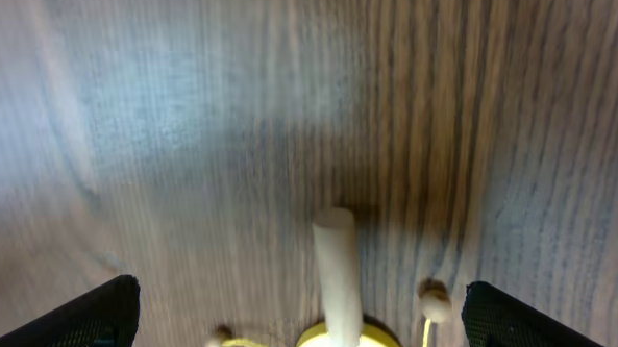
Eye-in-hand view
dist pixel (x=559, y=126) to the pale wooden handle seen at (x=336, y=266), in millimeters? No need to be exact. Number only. 88
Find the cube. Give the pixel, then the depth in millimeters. no cube visible
